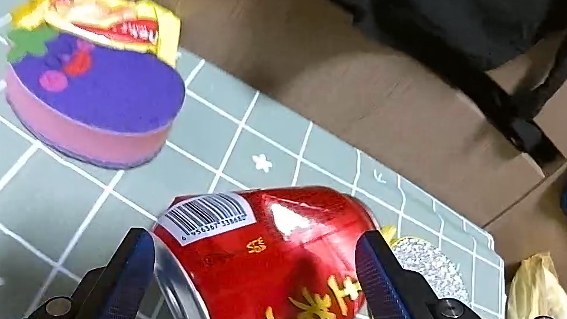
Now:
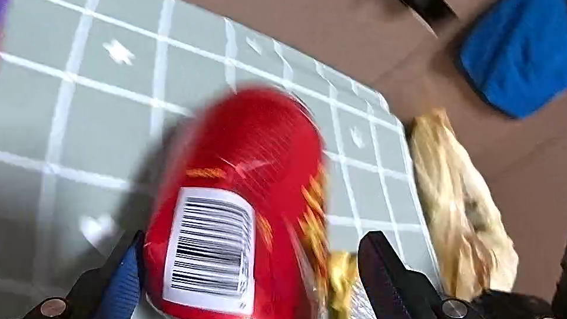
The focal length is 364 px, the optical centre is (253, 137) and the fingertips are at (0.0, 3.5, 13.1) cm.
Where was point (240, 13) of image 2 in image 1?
[370, 146]
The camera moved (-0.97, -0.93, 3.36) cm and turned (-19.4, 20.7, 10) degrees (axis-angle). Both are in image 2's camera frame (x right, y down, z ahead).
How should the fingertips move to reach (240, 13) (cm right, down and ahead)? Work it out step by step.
Match in image 1: (370, 146)
Lens distortion: too large to triangulate
Depth by eye: about 26.1 cm
Right of the camera: about -1.0 cm
Down from the camera: about -9.3 cm
From the fingertips = (right, down, depth) - fingertips = (-1.0, -9.3, 26.1) - (0.0, 3.5, 13.1) = (-1.0, -12.8, 13.0) cm
Between the fingers? no
